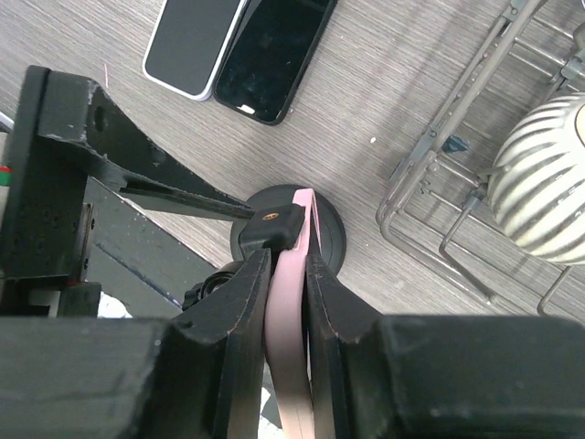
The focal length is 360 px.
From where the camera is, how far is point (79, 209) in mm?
137

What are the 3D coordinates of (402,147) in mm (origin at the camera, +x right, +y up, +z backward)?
(97, 63, -317)

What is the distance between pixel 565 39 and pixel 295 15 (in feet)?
0.722

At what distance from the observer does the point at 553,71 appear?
25.7cm

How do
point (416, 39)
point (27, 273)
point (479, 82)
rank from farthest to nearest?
point (416, 39) > point (479, 82) > point (27, 273)

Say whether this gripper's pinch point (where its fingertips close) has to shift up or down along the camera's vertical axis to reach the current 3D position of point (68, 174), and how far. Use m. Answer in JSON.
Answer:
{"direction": "up", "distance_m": 0.033}

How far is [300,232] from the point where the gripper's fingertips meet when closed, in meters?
0.014

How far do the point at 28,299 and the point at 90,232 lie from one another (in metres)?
0.050

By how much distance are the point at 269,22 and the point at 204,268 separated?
0.242m

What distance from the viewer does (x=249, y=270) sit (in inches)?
4.62

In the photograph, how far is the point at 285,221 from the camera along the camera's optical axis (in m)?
0.150

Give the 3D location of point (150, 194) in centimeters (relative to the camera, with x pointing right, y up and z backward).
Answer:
(-6.1, 1.1, -15.2)

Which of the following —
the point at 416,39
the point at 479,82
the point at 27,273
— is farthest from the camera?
the point at 416,39

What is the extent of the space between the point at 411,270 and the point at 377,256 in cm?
3.3

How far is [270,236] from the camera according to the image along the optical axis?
14.5 cm

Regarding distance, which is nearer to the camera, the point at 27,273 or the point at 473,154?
the point at 27,273

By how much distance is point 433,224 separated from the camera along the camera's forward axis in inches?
12.57

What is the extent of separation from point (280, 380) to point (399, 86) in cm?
28.2

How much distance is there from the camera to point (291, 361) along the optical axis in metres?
0.102

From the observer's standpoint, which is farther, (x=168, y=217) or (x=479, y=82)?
(x=168, y=217)

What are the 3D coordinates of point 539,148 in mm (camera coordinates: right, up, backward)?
(133, 38, -191)

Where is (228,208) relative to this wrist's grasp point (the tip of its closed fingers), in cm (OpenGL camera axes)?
(-2.9, 2.3, -2.8)

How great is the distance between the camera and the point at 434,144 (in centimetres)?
16.3

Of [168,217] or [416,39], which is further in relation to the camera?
[168,217]

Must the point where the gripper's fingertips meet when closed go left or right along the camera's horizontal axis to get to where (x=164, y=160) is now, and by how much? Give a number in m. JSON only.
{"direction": "left", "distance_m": 0.050}

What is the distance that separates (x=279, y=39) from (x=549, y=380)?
33.8 cm

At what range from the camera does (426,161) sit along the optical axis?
0.162 meters
